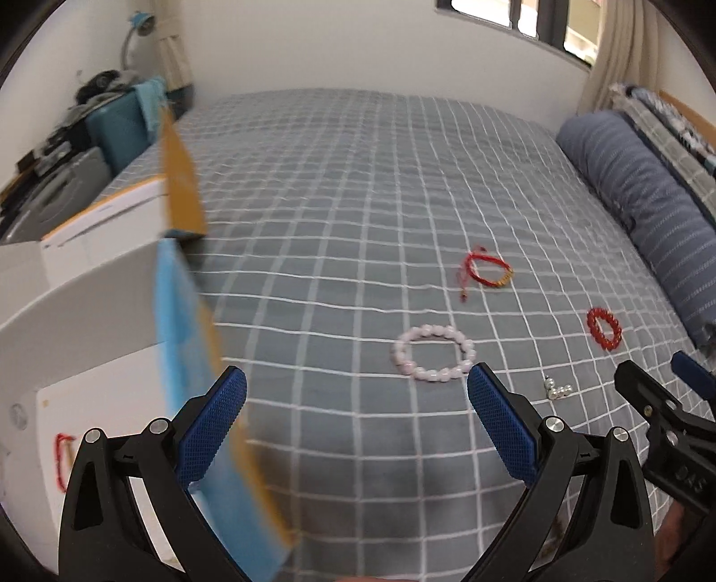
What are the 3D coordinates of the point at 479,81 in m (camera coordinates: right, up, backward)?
(0.467, 0.797, -0.724)

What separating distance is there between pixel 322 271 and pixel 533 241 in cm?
35.2

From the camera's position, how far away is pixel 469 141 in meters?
0.66

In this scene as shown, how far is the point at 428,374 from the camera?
0.23 metres

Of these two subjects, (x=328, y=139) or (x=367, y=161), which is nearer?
(x=367, y=161)

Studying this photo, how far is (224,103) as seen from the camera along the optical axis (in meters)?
0.77

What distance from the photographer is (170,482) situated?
4.2cm

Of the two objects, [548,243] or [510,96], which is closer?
[548,243]

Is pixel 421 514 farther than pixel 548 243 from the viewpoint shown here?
No

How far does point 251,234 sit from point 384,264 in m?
0.19

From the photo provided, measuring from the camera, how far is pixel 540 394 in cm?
21.8

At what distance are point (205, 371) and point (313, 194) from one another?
0.35 m

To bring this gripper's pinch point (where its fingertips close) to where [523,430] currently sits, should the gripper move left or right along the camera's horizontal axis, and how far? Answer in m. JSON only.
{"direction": "right", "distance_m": 0.050}

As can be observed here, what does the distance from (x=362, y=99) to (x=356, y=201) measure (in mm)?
614

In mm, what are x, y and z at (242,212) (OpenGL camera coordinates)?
(-181, 130, -400)

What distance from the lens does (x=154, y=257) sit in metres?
0.17

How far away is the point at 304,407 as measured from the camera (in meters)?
0.21

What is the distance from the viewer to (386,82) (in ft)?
2.58

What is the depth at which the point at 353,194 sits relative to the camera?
439 millimetres

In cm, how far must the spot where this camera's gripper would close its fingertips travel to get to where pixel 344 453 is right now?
10.8

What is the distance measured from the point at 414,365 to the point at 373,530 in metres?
0.15

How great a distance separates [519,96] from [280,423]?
1244mm

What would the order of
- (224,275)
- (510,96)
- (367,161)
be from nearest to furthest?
(224,275), (367,161), (510,96)

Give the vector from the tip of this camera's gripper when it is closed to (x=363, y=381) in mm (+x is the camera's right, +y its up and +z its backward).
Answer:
(7, -41, -100)

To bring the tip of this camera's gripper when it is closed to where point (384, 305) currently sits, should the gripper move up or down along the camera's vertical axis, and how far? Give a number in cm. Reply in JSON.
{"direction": "up", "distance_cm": 2.3}

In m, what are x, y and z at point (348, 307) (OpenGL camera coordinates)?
(-0.008, -0.014, -0.283)

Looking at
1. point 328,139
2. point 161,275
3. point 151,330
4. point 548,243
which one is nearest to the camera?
point 161,275
